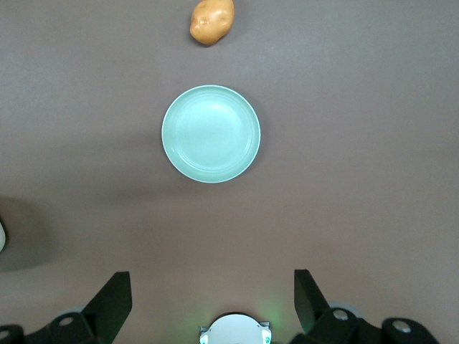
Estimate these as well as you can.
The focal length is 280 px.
Lining up the fingers on the mint-green plate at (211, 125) means moving them 0.04 m left and 0.10 m up.
Lining up the fingers on the small orange-brown potato means moving them 0.03 m left and 0.28 m up.
The gripper's remaining advance to be level with the mint-green plate is 0.42 m.
Looking down the gripper's axis, the fingertips are behind the small orange-brown potato by 0.35 m.
